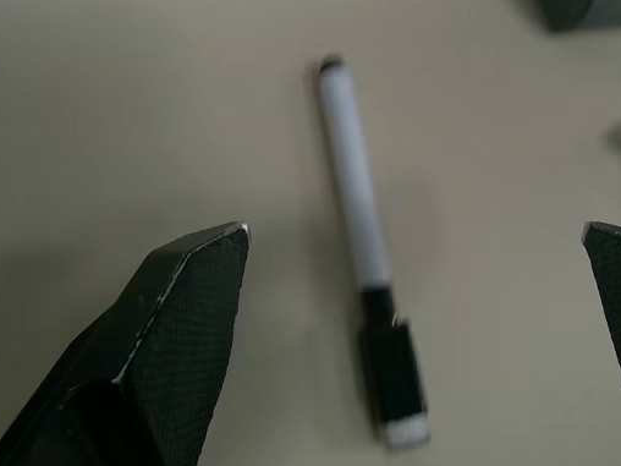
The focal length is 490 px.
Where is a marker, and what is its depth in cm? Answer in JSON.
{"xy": [399, 405], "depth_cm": 12.1}
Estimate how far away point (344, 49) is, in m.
0.155
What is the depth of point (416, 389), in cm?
12.4
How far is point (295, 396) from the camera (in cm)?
11.6
